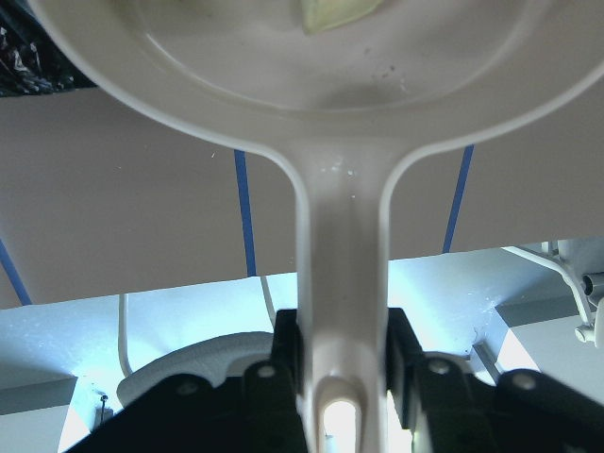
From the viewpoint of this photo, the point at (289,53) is 0.183 meters away.
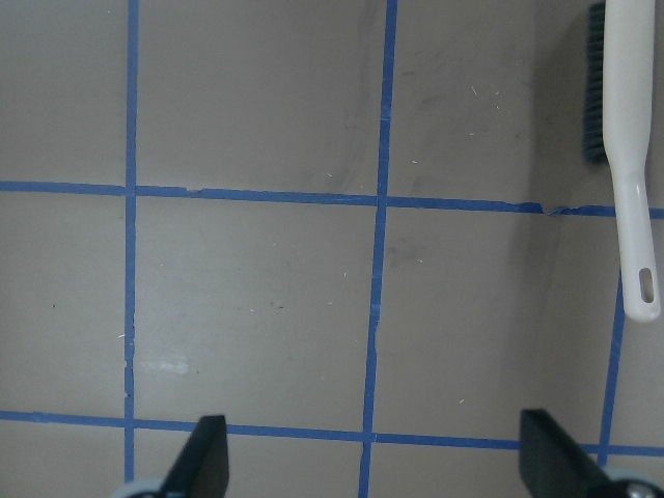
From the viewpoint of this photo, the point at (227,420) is 0.493 meters away.
